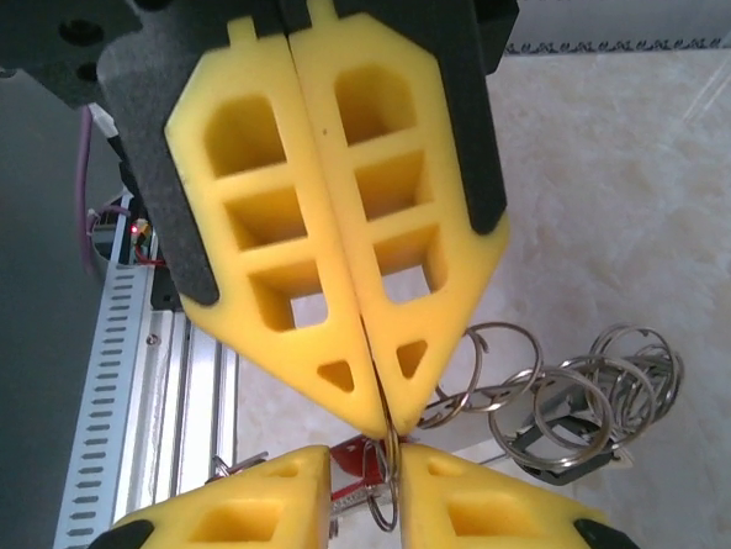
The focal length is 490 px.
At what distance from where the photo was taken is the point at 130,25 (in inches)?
3.13

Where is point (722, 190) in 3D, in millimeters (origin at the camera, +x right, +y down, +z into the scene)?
(401, -94, 543)

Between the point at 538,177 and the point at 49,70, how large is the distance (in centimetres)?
52.6

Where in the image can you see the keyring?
[391,463]

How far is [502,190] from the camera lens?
71 mm

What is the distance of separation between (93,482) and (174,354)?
116 mm

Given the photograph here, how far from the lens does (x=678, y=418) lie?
41.0 cm

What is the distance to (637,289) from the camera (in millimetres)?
474

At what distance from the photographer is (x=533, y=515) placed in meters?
0.064

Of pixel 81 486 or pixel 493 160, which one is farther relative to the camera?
pixel 81 486

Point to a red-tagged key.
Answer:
(354, 454)

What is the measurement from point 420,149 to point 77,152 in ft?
1.919

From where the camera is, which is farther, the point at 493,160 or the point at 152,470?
the point at 152,470

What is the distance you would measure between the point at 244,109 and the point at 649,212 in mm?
559

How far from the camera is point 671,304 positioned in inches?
18.37

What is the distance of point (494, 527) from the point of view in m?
0.071

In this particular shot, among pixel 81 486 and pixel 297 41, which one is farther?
pixel 81 486

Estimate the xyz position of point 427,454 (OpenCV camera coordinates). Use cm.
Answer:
(1.1, 3.1, 8.3)

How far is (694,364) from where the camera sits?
1.429ft
